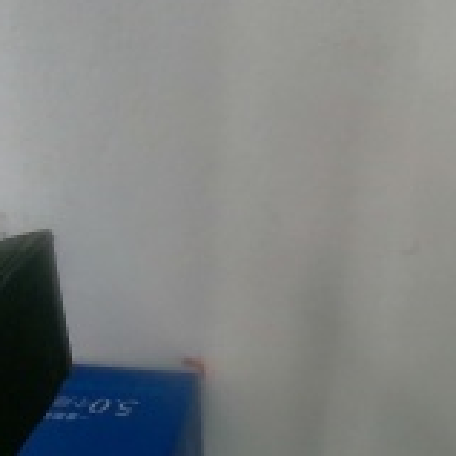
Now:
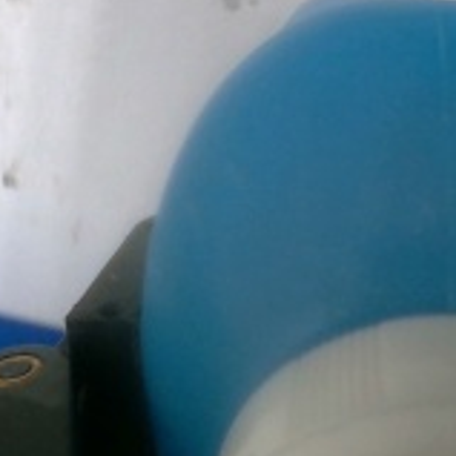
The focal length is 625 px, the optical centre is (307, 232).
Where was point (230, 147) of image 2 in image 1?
moved
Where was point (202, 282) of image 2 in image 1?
moved
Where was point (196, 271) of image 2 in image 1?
moved
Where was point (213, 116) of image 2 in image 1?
moved
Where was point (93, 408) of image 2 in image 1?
on the gripper
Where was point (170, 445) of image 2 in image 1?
on the gripper
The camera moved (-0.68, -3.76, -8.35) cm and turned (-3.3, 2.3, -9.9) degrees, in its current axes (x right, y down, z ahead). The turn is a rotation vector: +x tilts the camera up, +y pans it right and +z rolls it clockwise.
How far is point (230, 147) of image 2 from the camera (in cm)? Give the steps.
Same point in image 1: it moved, so can't triangulate
Depth ≈ 8.4 cm
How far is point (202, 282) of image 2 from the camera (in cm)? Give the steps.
Same point in image 1: it moved, so can't triangulate
Depth ≈ 8.3 cm
